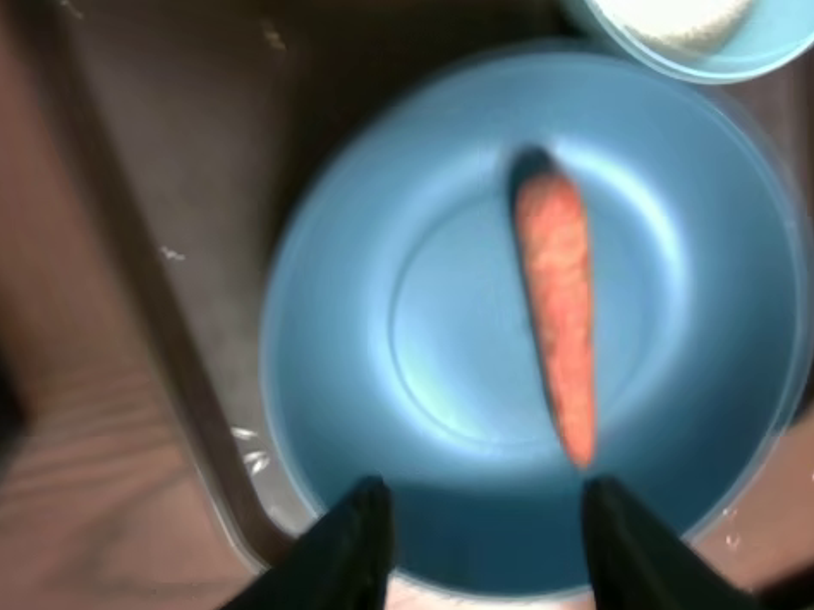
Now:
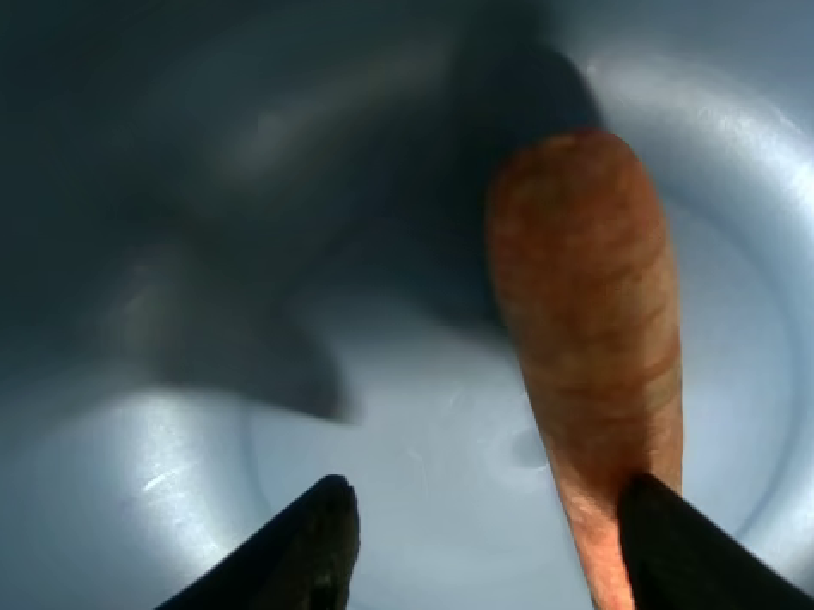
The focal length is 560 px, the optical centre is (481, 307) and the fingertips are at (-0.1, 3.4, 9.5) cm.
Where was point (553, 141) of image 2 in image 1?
[540, 175]
